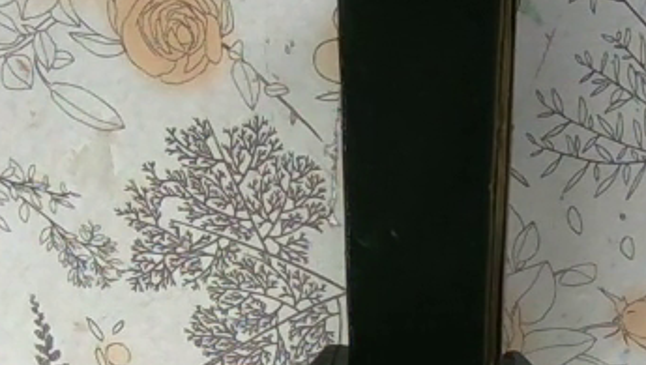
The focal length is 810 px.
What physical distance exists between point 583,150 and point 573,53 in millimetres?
24

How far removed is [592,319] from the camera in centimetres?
20.4

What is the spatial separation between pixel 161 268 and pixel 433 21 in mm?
129

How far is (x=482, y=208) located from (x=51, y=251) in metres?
0.14

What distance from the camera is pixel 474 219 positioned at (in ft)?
0.40

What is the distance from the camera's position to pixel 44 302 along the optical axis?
0.23 meters

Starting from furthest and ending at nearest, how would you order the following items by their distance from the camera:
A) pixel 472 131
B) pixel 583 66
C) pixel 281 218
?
1. pixel 281 218
2. pixel 583 66
3. pixel 472 131

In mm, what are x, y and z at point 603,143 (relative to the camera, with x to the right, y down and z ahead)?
(70, -10, 196)

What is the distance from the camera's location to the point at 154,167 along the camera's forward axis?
0.22 meters

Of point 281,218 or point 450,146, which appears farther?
point 281,218

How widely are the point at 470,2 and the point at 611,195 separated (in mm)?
101

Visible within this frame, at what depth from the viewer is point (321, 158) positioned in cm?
21.0

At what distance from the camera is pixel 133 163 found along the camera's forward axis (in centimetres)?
21.9

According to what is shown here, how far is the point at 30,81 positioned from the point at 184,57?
0.04m

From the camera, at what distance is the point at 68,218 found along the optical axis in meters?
0.22

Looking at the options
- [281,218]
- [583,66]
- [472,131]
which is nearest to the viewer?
[472,131]

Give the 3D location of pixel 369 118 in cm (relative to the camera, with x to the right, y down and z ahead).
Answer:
(0.7, -0.9, 12.3)

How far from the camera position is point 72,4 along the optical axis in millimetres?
214

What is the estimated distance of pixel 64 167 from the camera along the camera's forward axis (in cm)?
22.2

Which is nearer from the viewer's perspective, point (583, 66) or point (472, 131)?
point (472, 131)

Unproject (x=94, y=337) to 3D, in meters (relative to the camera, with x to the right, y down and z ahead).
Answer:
(-0.062, 0.043, 0.230)

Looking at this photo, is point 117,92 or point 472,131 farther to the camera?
point 117,92

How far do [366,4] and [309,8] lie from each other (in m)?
0.09
